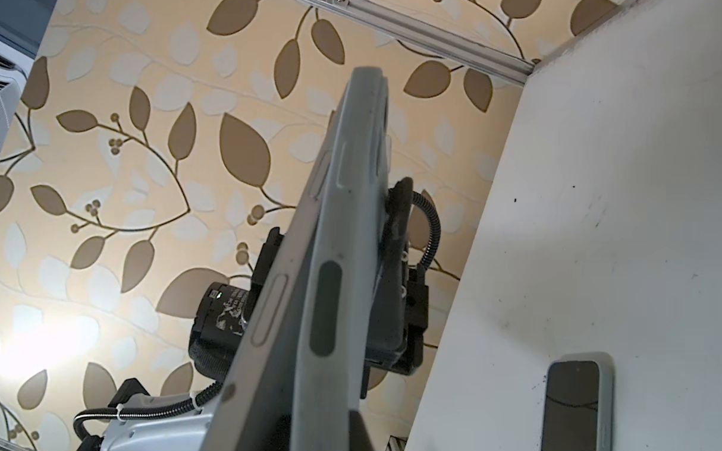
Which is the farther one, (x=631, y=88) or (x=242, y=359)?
(x=631, y=88)

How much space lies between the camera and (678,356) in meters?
0.319

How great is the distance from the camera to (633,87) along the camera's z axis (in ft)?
1.554

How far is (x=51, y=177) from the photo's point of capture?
75.3cm

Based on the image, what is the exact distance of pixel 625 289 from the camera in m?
0.388

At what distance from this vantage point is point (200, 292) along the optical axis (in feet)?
2.581

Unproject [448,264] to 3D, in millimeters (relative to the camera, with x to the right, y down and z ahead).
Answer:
(172, 72, 838)

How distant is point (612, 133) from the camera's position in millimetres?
483

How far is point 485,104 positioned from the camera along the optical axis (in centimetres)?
84.7

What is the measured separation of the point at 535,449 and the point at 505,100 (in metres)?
0.629

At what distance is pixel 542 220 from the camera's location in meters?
0.564

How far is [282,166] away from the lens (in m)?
0.803

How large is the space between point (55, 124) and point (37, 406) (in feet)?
1.769

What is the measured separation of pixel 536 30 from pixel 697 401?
1.955 ft

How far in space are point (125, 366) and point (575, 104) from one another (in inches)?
35.44

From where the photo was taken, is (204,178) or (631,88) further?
(204,178)

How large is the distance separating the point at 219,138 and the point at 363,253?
76.6 centimetres

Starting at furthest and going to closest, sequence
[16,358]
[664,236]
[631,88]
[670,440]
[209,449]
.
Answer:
[16,358]
[631,88]
[664,236]
[670,440]
[209,449]

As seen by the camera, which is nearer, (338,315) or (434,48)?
(338,315)

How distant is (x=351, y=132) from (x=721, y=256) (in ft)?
1.076

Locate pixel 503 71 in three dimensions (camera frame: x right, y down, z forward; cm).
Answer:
(27.7, -28.8, 81.5)

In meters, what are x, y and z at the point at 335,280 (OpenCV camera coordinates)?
(-0.006, 0.011, 0.086)

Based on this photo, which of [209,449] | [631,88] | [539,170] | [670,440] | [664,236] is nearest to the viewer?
[209,449]
